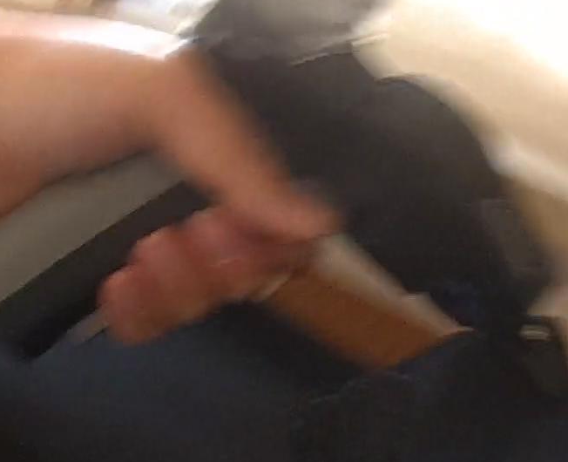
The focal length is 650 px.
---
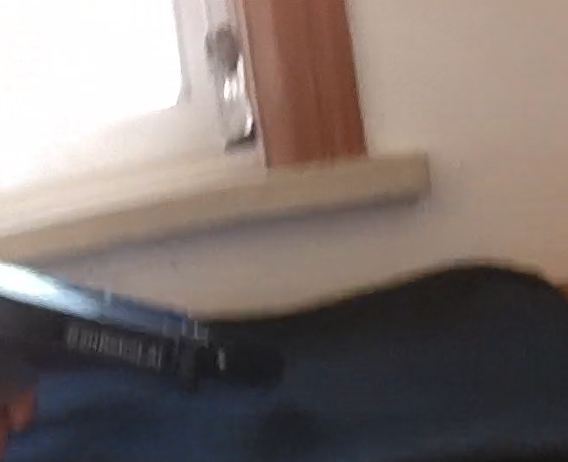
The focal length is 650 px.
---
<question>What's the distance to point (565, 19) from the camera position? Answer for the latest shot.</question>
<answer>It's roughly 459 millimetres from the lens.</answer>
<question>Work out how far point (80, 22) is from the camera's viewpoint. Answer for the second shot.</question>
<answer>Maybe 603 millimetres.</answer>
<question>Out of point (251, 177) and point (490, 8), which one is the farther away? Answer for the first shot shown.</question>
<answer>Point (490, 8), it's more distant.</answer>
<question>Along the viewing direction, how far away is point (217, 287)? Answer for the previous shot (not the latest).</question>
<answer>The camera is 189 millimetres from point (217, 287).</answer>
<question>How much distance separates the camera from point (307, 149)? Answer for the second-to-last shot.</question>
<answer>The camera is 176 millimetres from point (307, 149).</answer>
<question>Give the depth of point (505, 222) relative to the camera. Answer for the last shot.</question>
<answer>Depth: 481 millimetres.</answer>
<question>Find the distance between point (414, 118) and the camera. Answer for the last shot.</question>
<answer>Roughly 475 millimetres from the viewpoint.</answer>
